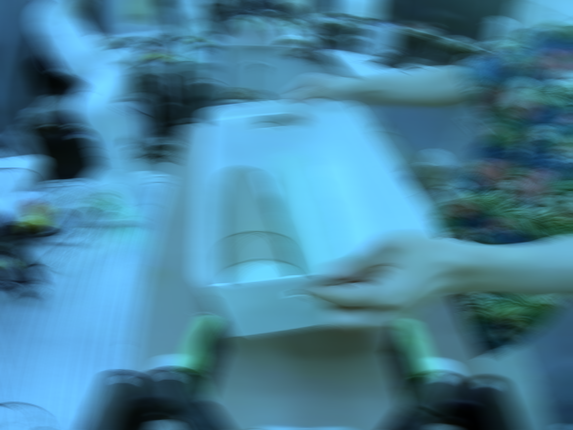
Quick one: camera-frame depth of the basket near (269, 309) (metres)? 0.32
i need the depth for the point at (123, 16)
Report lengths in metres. 2.49
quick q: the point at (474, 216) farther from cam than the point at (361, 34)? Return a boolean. False
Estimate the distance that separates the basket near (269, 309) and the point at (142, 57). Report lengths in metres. 2.52
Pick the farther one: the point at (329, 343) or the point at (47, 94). point at (47, 94)
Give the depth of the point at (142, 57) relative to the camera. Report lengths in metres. 2.10
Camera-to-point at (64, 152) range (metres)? 1.92
